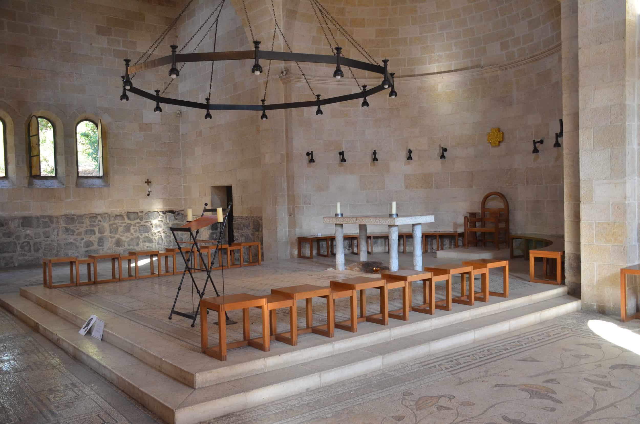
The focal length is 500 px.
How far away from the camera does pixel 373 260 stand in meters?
8.80

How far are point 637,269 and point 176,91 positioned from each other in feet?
35.9

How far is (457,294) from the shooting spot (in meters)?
6.18

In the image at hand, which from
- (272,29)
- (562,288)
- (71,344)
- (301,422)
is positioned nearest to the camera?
(301,422)

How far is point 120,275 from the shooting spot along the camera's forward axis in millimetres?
7629

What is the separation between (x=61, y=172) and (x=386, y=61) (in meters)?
8.22

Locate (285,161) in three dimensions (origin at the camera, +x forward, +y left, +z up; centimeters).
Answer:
(980, 68, 99)

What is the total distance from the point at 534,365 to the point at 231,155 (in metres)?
8.50

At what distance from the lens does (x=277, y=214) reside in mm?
9766

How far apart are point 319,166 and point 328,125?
0.85 metres

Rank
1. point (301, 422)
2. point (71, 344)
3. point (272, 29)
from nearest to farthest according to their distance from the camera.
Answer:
point (301, 422) → point (71, 344) → point (272, 29)

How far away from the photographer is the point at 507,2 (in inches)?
353

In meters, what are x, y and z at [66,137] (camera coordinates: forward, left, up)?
(11.02, 5.62, 1.64)

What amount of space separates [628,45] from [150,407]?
5.86 meters

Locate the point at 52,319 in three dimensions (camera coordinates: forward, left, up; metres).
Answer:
(5.79, 3.11, -1.25)

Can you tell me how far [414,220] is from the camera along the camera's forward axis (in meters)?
7.10

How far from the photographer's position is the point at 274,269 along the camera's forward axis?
824 cm

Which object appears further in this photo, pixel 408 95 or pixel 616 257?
pixel 408 95

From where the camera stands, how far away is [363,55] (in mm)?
9461

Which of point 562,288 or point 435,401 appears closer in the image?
point 435,401

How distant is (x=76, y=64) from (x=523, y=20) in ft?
30.6

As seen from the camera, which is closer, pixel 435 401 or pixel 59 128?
pixel 435 401

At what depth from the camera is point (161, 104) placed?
12.5 meters
